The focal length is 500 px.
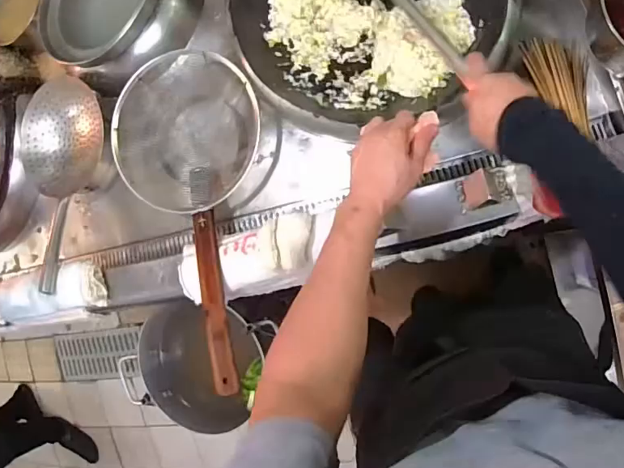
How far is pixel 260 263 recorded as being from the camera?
2.606ft

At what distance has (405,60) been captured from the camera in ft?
2.354

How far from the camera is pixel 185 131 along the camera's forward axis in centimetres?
94.0

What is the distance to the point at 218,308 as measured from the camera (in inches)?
30.50

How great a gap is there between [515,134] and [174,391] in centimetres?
95.0

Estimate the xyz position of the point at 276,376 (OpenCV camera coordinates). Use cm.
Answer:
(-3.6, 13.6, 46.2)

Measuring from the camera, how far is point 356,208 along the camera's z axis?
0.583 m

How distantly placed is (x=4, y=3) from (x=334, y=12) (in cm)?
84.3

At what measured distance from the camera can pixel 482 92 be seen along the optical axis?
1.666ft

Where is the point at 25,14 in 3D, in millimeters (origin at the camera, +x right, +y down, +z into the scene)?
(-705, -470, 956)

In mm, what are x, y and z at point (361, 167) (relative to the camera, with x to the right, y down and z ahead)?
(62, -83, 619)

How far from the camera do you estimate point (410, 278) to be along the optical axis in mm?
1645

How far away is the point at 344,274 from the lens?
1.739ft

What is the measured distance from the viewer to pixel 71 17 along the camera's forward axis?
94.0cm
